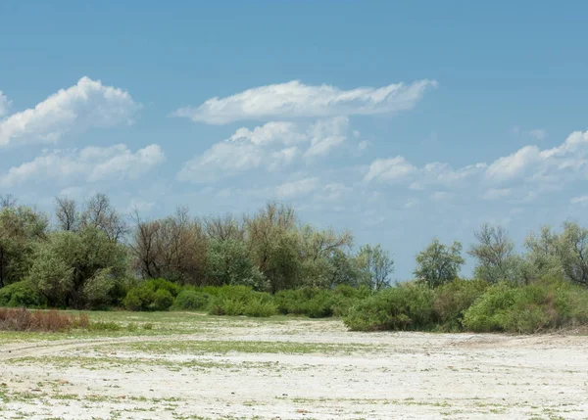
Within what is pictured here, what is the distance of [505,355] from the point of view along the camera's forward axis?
93.6 ft

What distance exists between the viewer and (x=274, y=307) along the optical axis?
182ft

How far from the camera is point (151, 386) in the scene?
18.4 meters

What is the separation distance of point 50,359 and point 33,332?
11.5m

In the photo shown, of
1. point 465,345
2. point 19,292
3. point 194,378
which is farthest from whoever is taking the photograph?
point 19,292

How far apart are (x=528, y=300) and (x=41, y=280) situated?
34.4 meters

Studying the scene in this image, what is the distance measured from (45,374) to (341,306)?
32606 mm

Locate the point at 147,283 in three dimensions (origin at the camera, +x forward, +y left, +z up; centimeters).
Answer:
(6209, 1070, -537)

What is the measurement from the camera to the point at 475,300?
41.0 m

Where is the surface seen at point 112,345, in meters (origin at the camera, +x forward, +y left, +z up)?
(30.09, 6.43, -4.79)

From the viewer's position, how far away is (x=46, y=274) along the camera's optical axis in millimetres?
58250

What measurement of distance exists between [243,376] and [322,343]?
13.3 meters

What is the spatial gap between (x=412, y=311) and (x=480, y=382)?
68.9 feet

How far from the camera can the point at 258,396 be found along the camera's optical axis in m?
17.2

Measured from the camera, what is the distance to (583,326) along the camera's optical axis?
35.7 metres

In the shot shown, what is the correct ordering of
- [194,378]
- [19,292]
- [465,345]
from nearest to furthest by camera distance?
1. [194,378]
2. [465,345]
3. [19,292]

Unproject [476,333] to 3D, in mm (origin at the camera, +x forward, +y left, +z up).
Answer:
(39094, -8402, -5676)

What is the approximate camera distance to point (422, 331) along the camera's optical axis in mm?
41156

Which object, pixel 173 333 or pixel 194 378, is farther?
pixel 173 333

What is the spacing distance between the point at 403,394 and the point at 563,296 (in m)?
22.1

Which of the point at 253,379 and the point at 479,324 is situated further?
the point at 479,324

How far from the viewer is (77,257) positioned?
60.3m

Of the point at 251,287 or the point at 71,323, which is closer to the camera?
the point at 71,323
